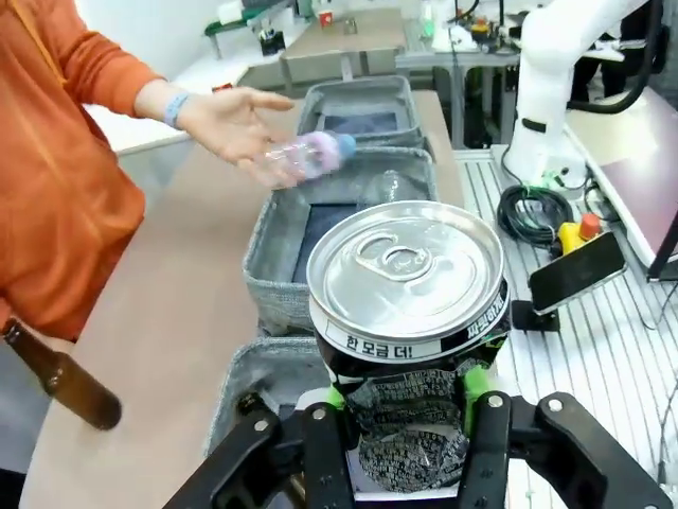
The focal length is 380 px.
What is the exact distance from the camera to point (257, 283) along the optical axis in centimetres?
37.9

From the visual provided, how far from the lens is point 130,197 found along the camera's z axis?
0.69m

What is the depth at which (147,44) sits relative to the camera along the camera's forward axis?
72.86 inches

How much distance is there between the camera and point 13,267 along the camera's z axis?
447 mm

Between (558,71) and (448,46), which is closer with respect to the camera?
(558,71)

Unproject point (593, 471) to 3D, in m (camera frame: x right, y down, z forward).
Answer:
(0.059, 0.049, 0.065)

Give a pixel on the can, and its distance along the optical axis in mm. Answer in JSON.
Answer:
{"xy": [408, 281], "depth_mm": 104}

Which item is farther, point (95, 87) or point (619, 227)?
point (619, 227)

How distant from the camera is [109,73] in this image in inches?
17.89

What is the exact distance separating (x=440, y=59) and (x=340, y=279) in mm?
1787

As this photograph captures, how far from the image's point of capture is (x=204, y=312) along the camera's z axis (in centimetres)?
50.5

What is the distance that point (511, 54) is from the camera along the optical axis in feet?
4.84

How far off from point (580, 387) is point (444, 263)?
0.53 m

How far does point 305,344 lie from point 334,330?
0.26 m

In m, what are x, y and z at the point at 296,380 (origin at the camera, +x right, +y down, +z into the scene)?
(-0.045, 0.127, 0.392)

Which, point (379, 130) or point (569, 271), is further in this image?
point (379, 130)

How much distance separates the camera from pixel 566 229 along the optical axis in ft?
2.05

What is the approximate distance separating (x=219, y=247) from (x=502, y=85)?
1.64 m
